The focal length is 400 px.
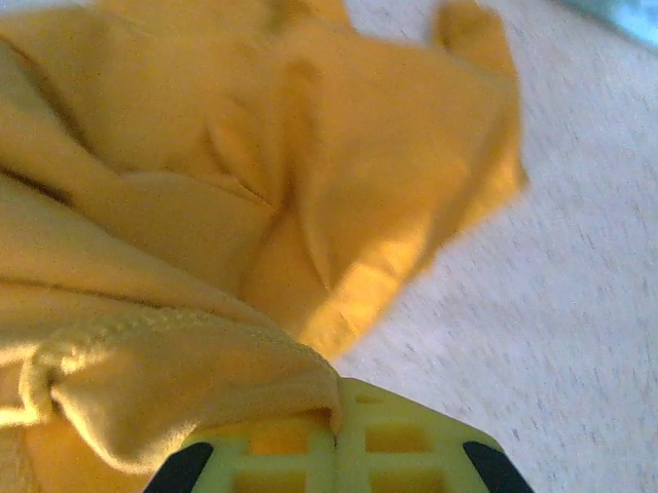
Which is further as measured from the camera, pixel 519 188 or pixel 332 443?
pixel 519 188

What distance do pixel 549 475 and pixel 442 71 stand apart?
0.253 meters

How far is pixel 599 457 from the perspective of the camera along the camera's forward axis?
23.9cm

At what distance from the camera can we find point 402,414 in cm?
7.2

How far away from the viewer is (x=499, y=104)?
25.8 cm

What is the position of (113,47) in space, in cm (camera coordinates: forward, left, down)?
(24.1, 13.1, -12.3)

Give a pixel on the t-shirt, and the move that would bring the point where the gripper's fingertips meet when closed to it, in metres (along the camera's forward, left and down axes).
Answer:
(256, 154), offset (0.146, 0.045, -0.092)

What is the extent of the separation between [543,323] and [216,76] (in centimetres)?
25.4

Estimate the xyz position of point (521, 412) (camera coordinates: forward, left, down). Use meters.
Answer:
(0.238, -0.114, 0.097)

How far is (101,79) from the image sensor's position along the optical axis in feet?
0.772

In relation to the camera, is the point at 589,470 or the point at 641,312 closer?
the point at 589,470

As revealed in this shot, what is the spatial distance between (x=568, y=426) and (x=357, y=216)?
180mm

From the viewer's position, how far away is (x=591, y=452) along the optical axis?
23.9 centimetres

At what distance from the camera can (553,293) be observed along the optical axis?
255mm

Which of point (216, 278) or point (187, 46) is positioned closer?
point (216, 278)

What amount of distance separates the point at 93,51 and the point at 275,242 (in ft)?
0.514

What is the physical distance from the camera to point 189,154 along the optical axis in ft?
0.777

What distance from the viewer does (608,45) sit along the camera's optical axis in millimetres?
295
